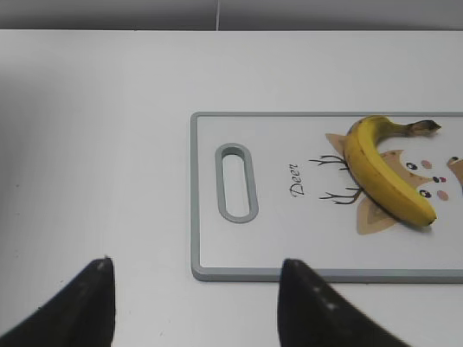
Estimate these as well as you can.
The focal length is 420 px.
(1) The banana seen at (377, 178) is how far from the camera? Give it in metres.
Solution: Roughly 0.426 metres from the viewpoint.
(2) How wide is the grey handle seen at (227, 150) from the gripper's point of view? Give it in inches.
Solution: Maybe 1.6 inches.
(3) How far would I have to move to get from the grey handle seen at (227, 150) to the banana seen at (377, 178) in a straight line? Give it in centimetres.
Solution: About 16.2 centimetres.
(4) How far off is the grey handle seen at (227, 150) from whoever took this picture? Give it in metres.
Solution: Close to 0.493 metres.
